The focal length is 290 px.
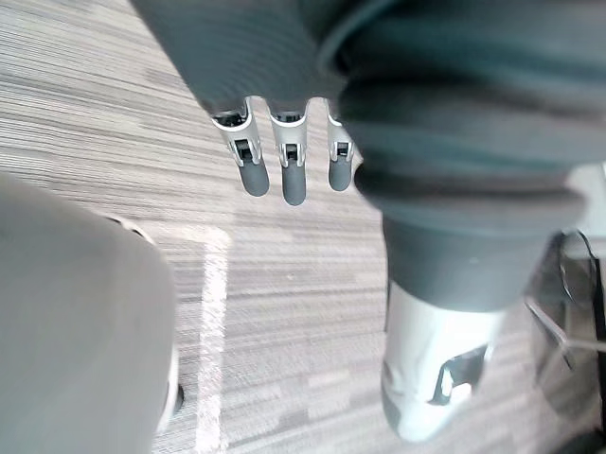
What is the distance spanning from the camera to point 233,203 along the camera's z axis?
58.1 cm

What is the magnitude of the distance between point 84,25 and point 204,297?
1.688 ft

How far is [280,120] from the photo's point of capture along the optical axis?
0.126 m

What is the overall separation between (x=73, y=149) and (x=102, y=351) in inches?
18.74

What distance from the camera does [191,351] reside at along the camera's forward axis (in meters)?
0.519

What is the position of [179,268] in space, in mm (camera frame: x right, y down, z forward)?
(-244, 63, 521)

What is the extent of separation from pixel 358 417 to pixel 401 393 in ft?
2.346

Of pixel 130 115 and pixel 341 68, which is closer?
pixel 341 68

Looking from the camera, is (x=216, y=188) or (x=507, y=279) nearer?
(x=507, y=279)

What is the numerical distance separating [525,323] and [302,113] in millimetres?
1329

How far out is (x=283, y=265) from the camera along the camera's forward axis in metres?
0.627

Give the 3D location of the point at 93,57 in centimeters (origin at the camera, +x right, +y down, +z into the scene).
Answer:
(-37.4, -30.1, 48.2)

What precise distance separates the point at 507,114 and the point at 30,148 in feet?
2.015

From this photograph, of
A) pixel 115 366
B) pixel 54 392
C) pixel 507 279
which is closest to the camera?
pixel 507 279

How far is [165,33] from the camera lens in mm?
78

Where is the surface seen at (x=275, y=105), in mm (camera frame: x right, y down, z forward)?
(-14, -48, 106)

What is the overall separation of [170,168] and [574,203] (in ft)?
1.880

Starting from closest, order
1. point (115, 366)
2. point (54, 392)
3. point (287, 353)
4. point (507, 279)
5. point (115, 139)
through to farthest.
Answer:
point (507, 279) → point (54, 392) → point (115, 366) → point (115, 139) → point (287, 353)

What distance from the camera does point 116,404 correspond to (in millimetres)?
133

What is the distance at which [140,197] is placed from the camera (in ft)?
1.629

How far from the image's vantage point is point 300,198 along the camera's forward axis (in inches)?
7.10

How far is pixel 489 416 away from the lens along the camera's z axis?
924mm
